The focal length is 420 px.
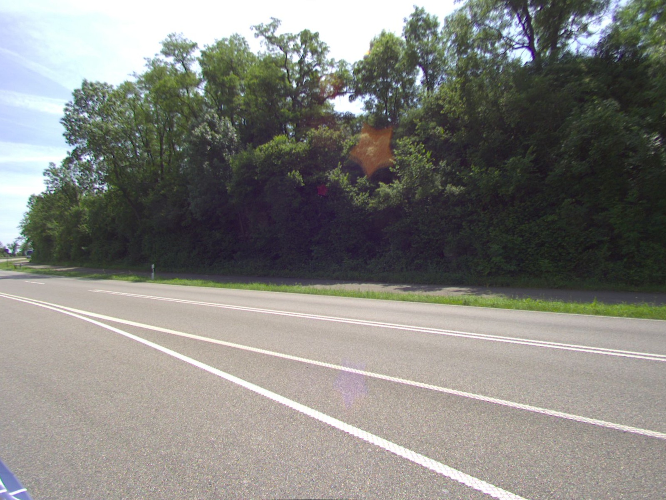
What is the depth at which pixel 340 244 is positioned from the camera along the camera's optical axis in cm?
2498

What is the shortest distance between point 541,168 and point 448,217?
523 cm

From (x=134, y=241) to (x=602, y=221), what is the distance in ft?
140

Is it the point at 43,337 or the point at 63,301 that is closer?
the point at 43,337

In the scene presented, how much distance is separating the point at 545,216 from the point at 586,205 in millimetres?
1499

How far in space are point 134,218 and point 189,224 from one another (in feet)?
52.2

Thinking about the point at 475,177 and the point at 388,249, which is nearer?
the point at 475,177

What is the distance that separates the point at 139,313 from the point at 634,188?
17.8 m

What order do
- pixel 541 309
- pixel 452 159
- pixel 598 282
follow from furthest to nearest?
1. pixel 452 159
2. pixel 598 282
3. pixel 541 309

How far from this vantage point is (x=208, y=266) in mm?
33465

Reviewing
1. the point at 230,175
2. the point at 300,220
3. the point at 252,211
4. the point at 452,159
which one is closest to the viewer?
the point at 452,159

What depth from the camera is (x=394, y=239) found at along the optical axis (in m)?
24.9

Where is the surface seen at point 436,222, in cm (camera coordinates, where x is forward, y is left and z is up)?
(2224, -544, 143)

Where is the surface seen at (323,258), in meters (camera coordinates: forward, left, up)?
(25.37, 0.63, -0.53)

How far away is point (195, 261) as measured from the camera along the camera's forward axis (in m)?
34.6

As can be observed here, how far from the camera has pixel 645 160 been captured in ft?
51.1

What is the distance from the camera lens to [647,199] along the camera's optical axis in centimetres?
1679

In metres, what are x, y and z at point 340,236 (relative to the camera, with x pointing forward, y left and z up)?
(25.72, -0.44, 0.85)

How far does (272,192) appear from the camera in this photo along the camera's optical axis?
26.0 m

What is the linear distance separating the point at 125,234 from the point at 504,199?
130ft

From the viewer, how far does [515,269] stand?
17.9 metres

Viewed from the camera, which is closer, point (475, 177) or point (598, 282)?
point (598, 282)

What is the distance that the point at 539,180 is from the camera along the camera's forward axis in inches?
735
